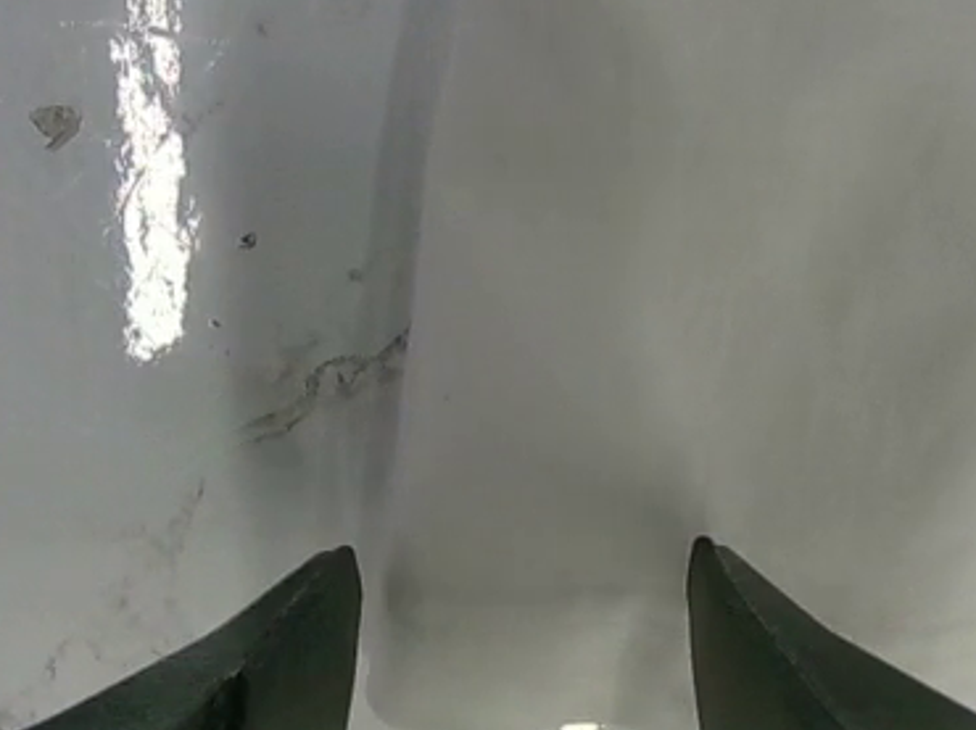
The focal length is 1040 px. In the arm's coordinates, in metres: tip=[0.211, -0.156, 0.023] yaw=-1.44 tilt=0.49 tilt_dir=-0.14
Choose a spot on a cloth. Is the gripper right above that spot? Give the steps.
Cloth: pixel (892, 177)
Going straight down, the gripper lands at: (505, 531)
Gap right in the image ≈ 0.055 m
Gap up in the image ≈ 0.054 m
Image right, in the arm's axes = (cos(yaw), sin(yaw)) = (cos(-1.44), sin(-1.44)) = (0.130, -0.991)
Image up, in the arm's axes = (-sin(yaw), cos(yaw)) = (0.991, 0.130)
Move = gap right · image right + gap up · image up = 0.055 · (0.130, -0.991) + 0.054 · (0.991, 0.130) = (0.061, -0.047) m
Goal = tip + move = (0.211, -0.156) + (0.061, -0.047) = (0.272, -0.203) m
Distance to move = √(0.061² + (-0.047)²) = 0.077 m
Lined up (within 0.02 m)? 0.077 ≥ 0.02, so no
